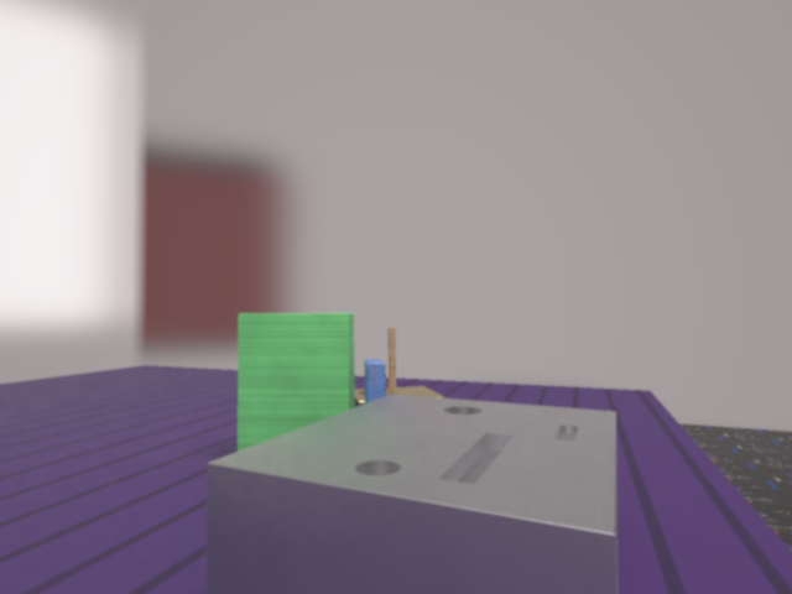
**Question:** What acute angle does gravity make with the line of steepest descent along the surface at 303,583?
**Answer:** 0°

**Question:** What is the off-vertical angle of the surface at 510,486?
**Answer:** 90°

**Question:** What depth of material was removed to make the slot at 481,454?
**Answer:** 0.9 cm

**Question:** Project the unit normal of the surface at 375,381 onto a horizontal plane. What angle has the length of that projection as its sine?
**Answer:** 90°

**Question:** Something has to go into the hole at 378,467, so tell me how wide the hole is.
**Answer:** 2.0 cm

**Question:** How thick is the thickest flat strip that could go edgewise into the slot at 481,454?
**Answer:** 1.5 cm

